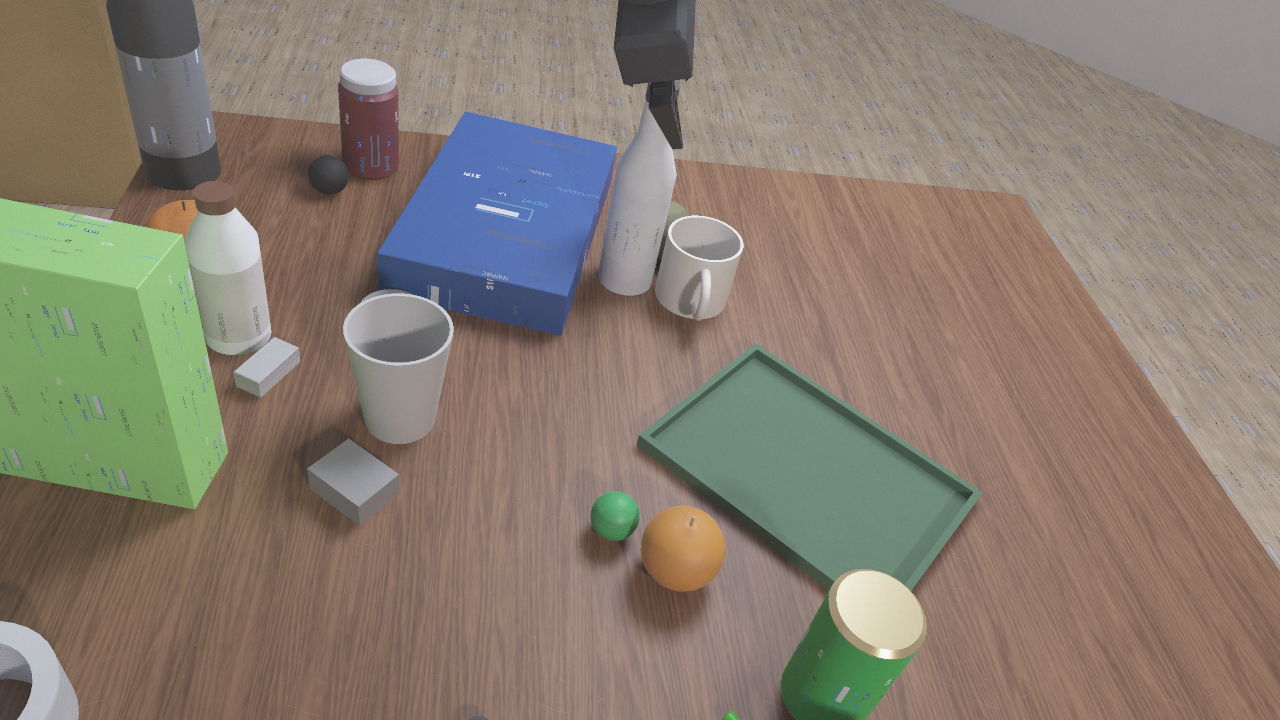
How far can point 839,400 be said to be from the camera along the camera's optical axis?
2.927 ft

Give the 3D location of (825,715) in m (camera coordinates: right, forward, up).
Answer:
(0.128, 0.630, -0.246)

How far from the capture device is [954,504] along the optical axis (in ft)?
2.736

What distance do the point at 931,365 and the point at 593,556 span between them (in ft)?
1.495

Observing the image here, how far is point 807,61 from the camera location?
3.012m

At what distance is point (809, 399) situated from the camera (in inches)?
35.53

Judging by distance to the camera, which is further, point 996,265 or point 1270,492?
point 1270,492

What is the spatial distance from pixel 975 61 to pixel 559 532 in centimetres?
306.9

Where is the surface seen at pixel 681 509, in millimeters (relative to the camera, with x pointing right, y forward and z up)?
(32, 707, -116)

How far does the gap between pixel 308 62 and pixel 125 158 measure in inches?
30.43

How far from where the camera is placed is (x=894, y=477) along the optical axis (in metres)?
0.845

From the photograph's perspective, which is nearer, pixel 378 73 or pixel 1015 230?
pixel 378 73

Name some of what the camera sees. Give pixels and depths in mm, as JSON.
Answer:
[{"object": "box", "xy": [501, 223], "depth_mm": 943}, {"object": "can", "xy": [853, 648], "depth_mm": 576}]

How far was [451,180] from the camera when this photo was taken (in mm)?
983

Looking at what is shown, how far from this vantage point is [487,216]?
94.7 cm

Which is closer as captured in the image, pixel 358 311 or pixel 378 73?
pixel 358 311

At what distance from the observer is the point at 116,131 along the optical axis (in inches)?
69.37

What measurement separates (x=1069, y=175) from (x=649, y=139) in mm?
2297
